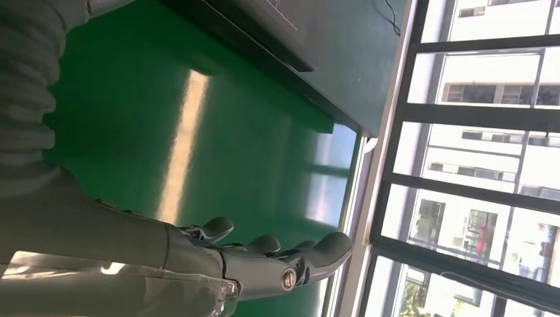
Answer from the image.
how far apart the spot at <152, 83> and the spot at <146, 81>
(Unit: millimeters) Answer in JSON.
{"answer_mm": 5}
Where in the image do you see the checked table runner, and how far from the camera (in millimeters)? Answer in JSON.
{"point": null, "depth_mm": null}
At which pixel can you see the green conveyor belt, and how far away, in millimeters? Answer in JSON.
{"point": [180, 115], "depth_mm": 293}
